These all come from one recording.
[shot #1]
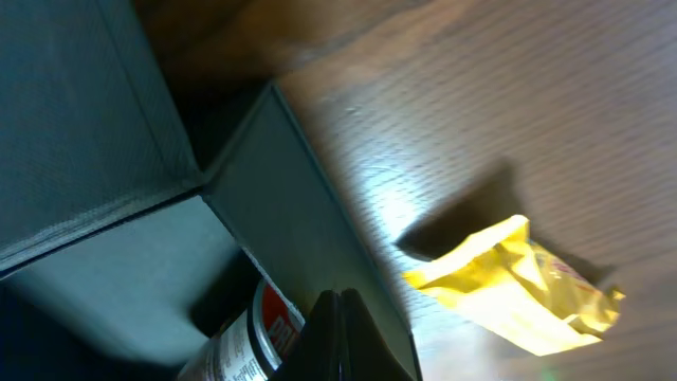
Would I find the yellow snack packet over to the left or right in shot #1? right
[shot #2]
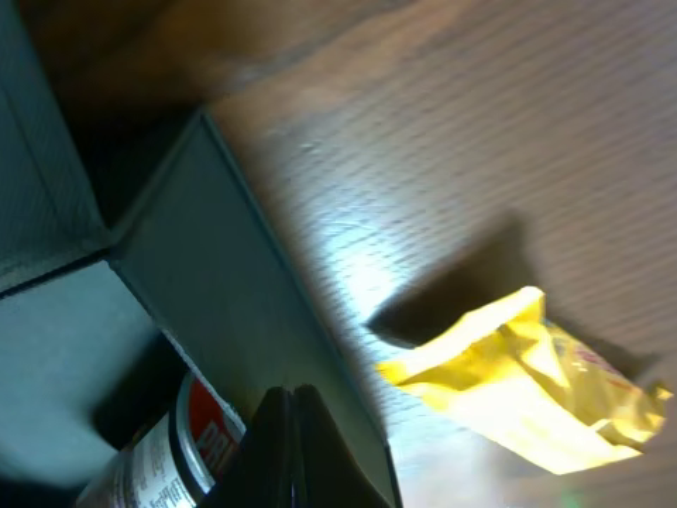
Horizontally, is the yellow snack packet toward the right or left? right
